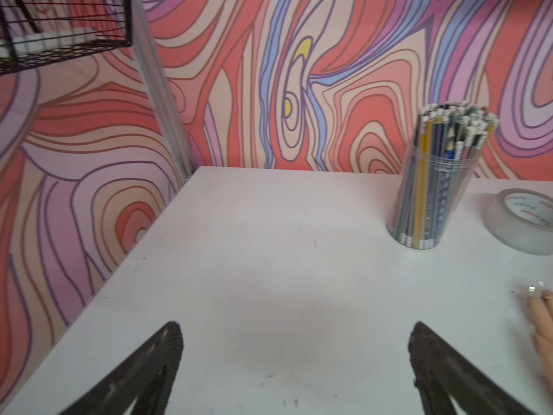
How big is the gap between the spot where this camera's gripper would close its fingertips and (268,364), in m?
0.202

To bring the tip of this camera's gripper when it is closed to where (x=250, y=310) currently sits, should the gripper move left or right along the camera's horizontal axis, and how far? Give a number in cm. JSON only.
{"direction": "left", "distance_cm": 4.0}

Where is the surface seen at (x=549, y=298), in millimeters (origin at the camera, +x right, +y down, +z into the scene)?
(329, 103, 259)

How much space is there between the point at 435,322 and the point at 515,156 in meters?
0.419

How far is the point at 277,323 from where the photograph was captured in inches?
11.51

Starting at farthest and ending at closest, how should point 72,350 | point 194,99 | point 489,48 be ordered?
point 194,99
point 489,48
point 72,350

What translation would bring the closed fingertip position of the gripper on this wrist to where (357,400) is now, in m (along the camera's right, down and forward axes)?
(0.075, 0.131, 0.133)

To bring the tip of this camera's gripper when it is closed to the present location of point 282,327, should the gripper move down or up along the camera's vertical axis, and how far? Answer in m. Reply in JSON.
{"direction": "down", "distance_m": 0.090}

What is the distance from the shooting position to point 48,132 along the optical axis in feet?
1.079

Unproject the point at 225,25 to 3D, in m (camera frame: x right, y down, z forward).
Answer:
(-0.092, -0.310, 0.425)

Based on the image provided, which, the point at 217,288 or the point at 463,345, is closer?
the point at 463,345

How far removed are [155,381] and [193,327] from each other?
24.1cm

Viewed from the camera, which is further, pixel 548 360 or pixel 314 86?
pixel 314 86

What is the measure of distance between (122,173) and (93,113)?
0.100m

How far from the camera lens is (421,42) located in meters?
0.380

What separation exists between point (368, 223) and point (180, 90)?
18.22 inches

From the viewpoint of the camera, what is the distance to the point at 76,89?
1.175 ft

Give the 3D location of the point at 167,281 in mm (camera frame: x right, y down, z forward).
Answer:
(-160, 102, 356)

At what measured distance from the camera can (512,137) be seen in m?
0.431

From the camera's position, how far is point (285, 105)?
19.03 inches

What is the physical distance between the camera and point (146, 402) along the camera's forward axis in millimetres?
83

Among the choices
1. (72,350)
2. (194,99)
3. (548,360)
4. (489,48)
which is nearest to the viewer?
(548,360)

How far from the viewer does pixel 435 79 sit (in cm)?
40.5

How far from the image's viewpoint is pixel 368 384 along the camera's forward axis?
0.237 m

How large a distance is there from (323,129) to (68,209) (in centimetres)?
45.9

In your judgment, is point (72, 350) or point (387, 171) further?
point (387, 171)

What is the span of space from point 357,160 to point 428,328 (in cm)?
47.8
